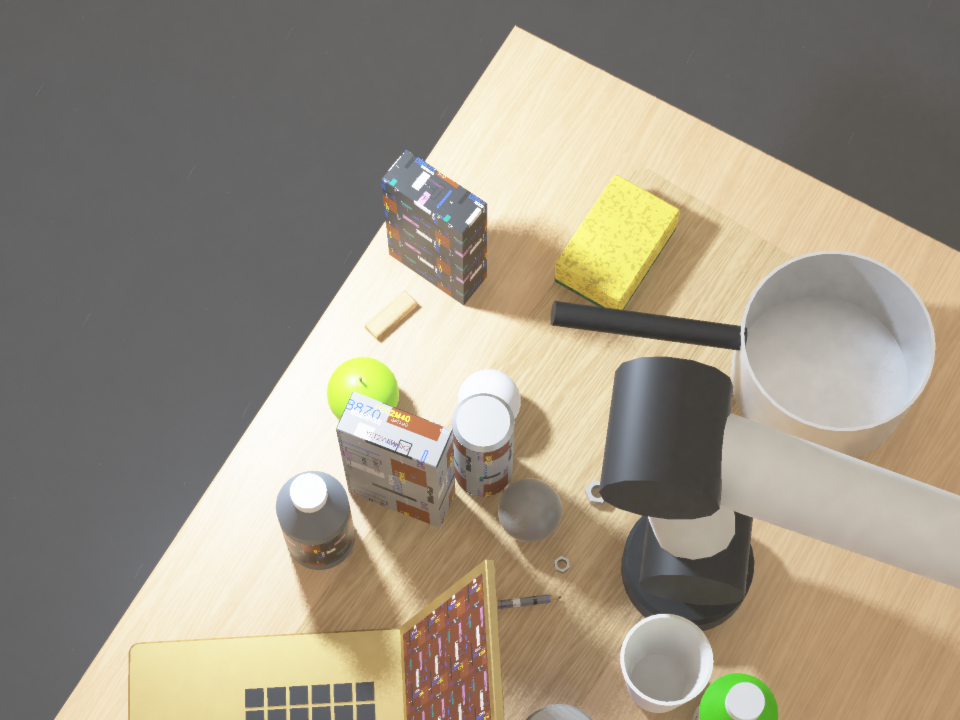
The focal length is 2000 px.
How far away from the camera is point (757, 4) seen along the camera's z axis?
2.770m

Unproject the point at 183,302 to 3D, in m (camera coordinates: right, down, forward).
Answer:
(-0.387, -0.075, 2.609)

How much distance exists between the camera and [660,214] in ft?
6.065

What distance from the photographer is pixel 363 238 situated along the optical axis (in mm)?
2642

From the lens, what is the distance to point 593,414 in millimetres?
1820

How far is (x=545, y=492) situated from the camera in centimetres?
173.9

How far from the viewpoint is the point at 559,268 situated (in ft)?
6.015

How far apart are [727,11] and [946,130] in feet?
1.123

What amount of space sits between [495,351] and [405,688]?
32.8 centimetres

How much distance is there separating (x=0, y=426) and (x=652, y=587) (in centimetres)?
117.2

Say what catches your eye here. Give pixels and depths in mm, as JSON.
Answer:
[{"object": "block", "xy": [390, 315], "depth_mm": 1845}, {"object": "can", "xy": [483, 444], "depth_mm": 1668}]

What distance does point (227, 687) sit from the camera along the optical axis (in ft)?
5.635

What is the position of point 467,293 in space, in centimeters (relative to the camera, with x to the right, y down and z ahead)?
(-1.2, -6.1, 184.4)

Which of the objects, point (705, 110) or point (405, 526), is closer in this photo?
point (405, 526)

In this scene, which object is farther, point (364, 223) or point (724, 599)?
point (364, 223)

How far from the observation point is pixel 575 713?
5.338 ft

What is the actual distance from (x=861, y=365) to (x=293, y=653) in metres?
0.579
